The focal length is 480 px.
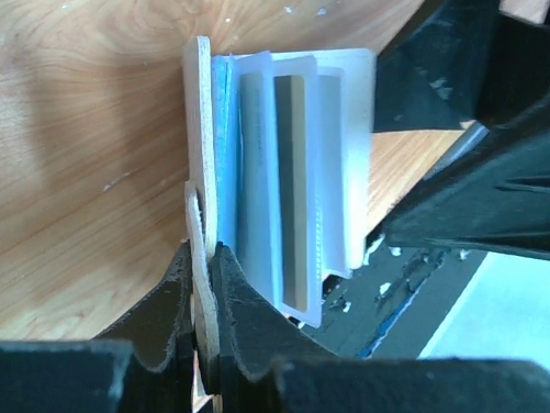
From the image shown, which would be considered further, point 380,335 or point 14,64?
point 380,335

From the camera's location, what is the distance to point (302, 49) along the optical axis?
242 millimetres

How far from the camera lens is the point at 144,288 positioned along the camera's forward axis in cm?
19.0

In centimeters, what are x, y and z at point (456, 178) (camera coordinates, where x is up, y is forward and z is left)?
(0.8, 14.7, -5.2)

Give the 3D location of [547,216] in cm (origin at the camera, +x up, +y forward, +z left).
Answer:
(-0.3, 15.8, -8.3)

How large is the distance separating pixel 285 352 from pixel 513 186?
10.3 cm

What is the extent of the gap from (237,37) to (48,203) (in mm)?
110

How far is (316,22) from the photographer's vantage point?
0.813ft

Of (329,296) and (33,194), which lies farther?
(329,296)

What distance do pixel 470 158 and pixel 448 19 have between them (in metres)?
0.088

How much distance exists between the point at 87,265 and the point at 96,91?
0.209 feet

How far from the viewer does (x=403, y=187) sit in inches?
13.19

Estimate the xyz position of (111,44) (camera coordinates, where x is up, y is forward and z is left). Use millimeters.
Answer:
(59, 165, 59)

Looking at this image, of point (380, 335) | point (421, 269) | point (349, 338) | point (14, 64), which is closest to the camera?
point (14, 64)

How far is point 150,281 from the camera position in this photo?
0.192 metres

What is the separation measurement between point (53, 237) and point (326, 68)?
0.109 metres

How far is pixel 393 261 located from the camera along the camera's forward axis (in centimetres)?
34.0

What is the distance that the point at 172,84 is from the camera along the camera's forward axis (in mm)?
187

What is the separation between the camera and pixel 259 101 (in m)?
0.149

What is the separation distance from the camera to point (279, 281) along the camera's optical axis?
0.510 ft

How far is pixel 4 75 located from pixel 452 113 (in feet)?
0.632

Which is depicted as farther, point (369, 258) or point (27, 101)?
point (369, 258)

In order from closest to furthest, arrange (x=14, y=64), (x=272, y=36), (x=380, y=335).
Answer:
(x=14, y=64)
(x=272, y=36)
(x=380, y=335)
